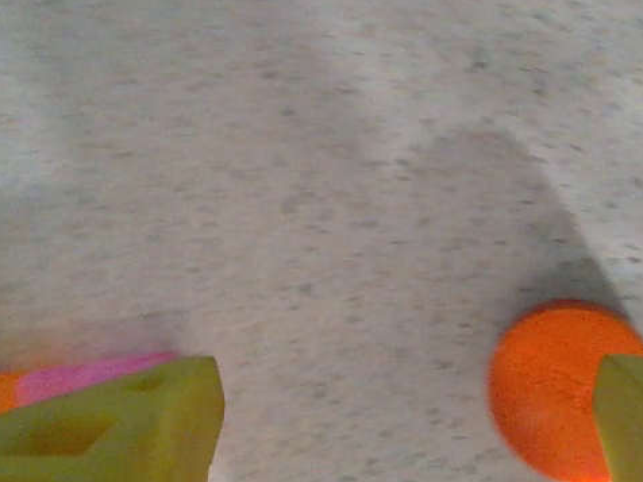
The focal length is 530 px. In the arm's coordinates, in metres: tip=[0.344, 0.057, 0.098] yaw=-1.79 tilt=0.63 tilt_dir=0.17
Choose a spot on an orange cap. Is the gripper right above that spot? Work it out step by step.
Orange cap: pixel (546, 359)
Spot straight below the gripper: (477, 319)
Error right in the image ~ 0.022 m
Error up in the image ~ -0.008 m
Image right, in the arm's axes = (cos(yaw), sin(yaw)) = (cos(-1.79), sin(-1.79)) = (-0.217, -0.976)
Image up, in the arm's axes = (-sin(yaw), cos(yaw)) = (0.976, -0.217)
Move = error right * image right + error up * image up = 0.022 * (-0.217, -0.976) + (-0.008) * (0.976, -0.217) = (-0.013, -0.020) m
Goal = tip + move = (0.344, 0.057) + (-0.013, -0.020) = (0.331, 0.037) m
Length of the move = sqrt((-0.013)**2 + (-0.020)**2) = 0.024 m
Lined up (within 0.02 m)? 0.024 >= 0.02, so no
